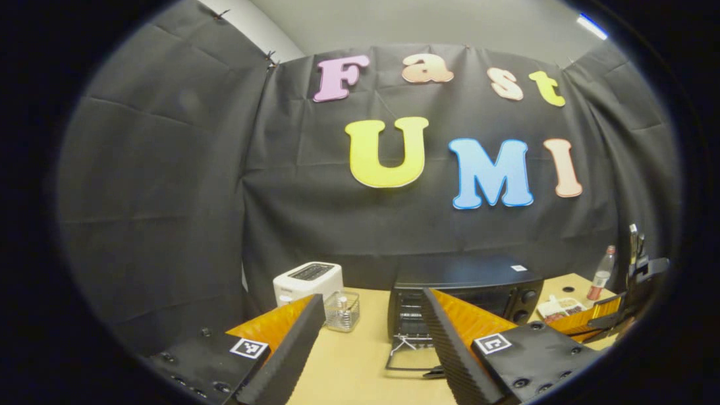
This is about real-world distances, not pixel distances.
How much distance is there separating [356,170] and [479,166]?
0.510 metres

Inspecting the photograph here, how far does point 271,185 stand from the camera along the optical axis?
89.3cm

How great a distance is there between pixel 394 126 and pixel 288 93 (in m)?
0.653

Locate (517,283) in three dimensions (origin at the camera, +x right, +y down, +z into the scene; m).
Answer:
(0.334, 0.201, 0.327)

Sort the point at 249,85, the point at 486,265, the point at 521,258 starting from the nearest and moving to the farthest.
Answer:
the point at 486,265
the point at 521,258
the point at 249,85

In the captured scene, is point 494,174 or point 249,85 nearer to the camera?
point 494,174

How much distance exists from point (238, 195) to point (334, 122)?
1.908 feet

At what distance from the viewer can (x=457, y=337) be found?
0.239 feet

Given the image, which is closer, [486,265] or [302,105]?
[486,265]

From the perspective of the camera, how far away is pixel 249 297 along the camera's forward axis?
0.925 meters

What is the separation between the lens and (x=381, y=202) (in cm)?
82.7

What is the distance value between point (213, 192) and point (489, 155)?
115.0 centimetres

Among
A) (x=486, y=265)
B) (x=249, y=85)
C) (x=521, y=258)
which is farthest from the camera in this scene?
(x=249, y=85)

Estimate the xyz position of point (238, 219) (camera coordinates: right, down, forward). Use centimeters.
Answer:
(-54.7, 9.0, 83.8)

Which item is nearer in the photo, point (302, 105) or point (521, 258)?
point (521, 258)

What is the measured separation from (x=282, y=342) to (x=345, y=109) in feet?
3.327

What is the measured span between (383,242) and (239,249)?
25.36 inches

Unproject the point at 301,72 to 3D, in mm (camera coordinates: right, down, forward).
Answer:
(-358, -875, 994)

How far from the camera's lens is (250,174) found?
0.903 meters

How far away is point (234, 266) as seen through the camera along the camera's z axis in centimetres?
78.4

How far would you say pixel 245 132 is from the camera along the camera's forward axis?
0.872 m

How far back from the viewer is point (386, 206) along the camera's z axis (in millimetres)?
822

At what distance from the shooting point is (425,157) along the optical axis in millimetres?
805
